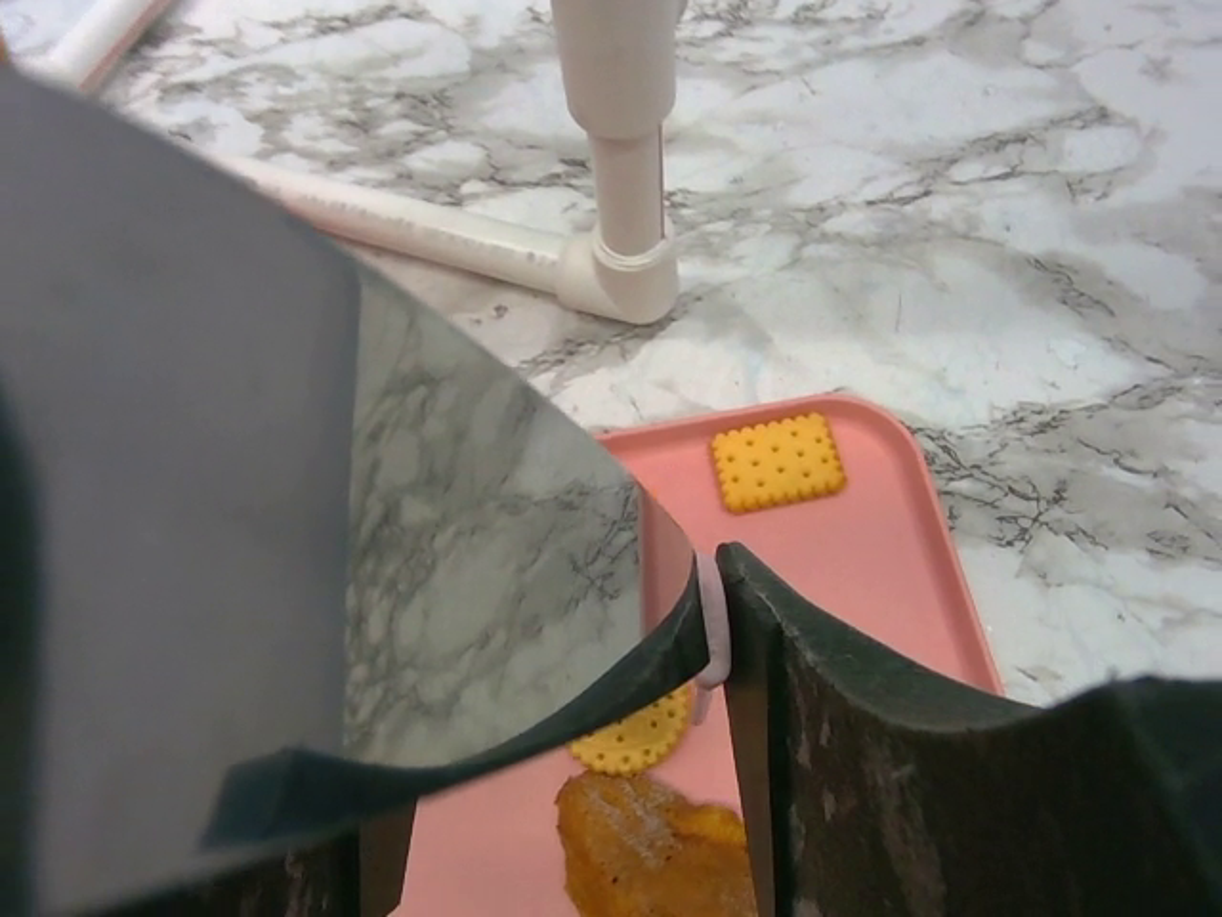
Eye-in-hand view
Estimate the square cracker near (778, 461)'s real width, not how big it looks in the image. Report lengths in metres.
The span of the square cracker near (778, 461) from edge to edge is 0.033 metres.
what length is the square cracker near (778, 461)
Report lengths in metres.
Measured end to end, the square cracker near (778, 461) is approximately 0.047 metres.
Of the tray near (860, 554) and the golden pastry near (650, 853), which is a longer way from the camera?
Of the two, the tray near (860, 554) and the golden pastry near (650, 853), the farther is the tray.
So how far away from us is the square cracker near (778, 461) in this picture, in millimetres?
The estimated depth of the square cracker near (778, 461) from the camera is 290 millimetres.
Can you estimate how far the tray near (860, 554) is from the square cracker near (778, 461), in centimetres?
The actual distance between the square cracker near (778, 461) and the tray near (860, 554) is close to 4.7 centimetres.
